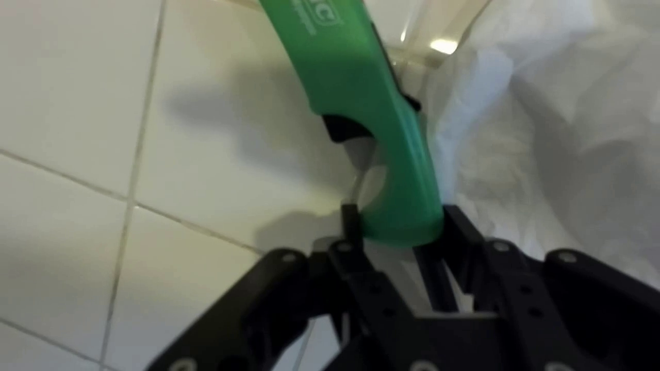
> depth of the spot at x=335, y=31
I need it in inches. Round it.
5
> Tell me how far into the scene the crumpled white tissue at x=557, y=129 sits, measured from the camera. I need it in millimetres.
148
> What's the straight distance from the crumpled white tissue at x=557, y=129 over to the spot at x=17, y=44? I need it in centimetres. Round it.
25
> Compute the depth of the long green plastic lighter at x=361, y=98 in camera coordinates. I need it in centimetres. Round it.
14
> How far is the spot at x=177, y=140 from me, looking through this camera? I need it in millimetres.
185
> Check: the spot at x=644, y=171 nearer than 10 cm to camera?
no
